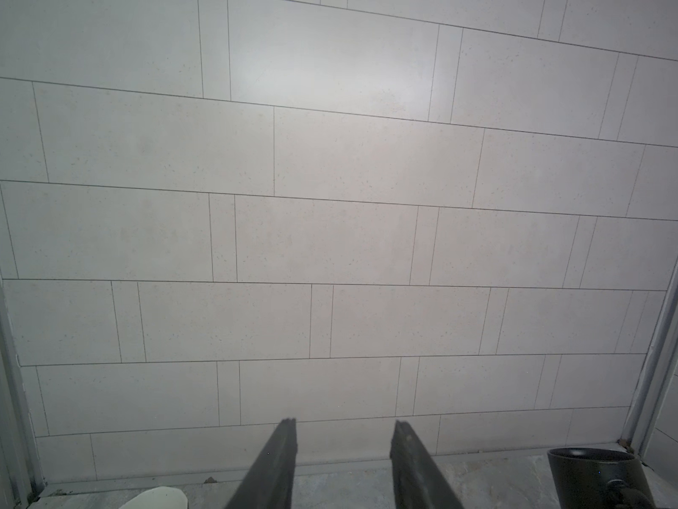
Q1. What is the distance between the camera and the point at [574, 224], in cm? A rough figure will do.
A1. 53

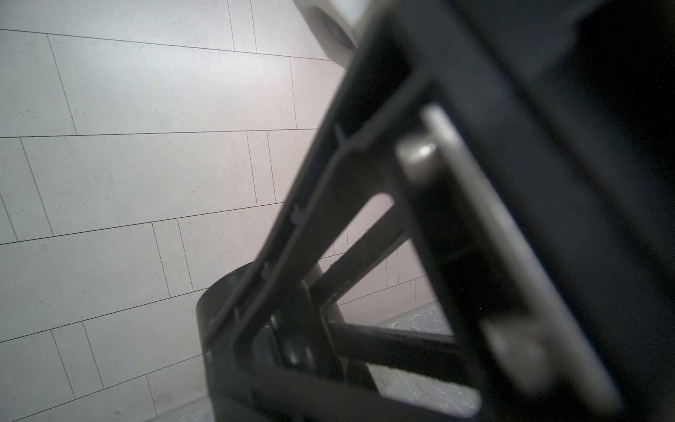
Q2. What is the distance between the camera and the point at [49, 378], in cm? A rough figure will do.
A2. 37

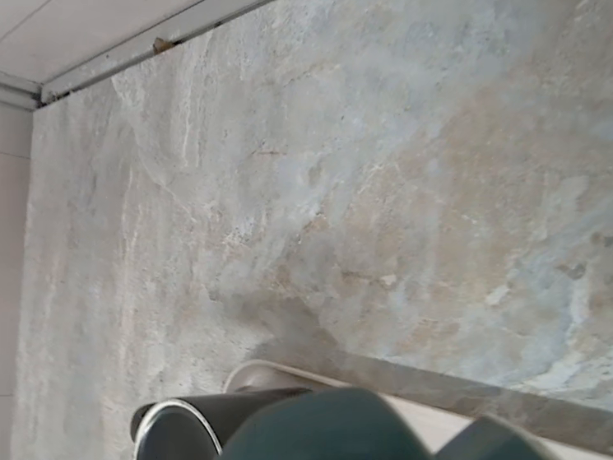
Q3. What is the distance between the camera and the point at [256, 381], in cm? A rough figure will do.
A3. 36

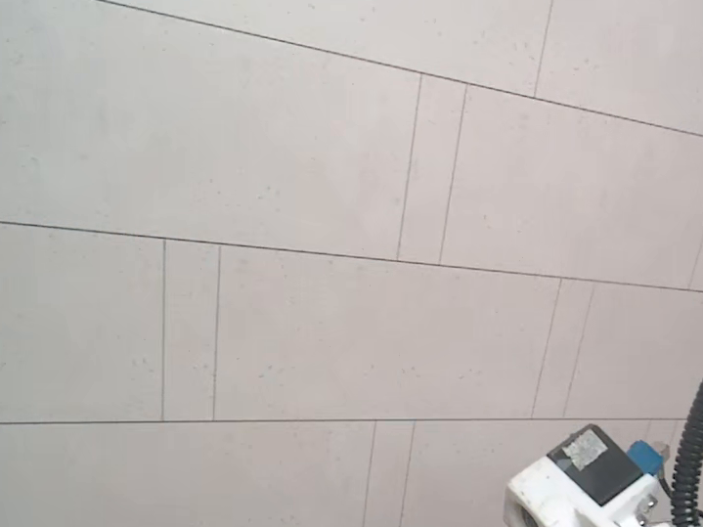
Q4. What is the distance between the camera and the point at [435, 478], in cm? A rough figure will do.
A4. 60

